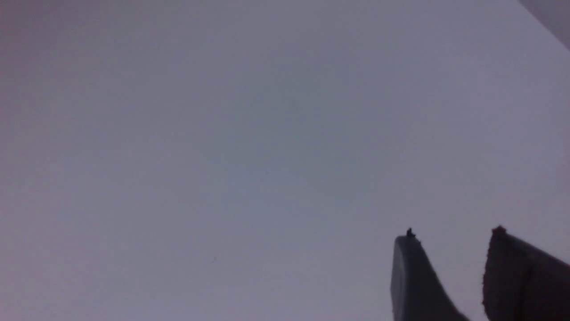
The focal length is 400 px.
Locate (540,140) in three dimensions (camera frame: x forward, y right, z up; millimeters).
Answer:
(407, 247, 28)

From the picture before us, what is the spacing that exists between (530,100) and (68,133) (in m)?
0.45

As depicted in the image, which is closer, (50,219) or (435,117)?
(50,219)

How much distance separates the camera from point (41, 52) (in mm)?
386

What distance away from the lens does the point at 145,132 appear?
381mm

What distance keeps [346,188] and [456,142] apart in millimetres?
120

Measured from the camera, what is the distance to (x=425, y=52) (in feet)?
1.37

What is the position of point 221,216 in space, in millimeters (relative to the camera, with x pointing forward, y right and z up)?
(373, -66, -45)

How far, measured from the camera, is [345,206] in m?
0.38

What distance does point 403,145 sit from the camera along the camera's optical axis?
1.305ft

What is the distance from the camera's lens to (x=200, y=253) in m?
0.37

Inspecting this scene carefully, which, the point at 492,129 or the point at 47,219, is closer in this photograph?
the point at 47,219

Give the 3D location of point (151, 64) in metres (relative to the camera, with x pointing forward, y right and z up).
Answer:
(0.393, -0.138, 0.100)

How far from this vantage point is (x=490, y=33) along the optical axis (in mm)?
426

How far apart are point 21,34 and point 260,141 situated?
0.25 metres

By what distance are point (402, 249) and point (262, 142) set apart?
29.4 cm

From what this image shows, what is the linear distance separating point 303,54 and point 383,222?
184mm

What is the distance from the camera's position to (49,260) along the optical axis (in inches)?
14.00

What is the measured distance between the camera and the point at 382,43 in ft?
1.36

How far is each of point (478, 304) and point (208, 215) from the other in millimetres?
262
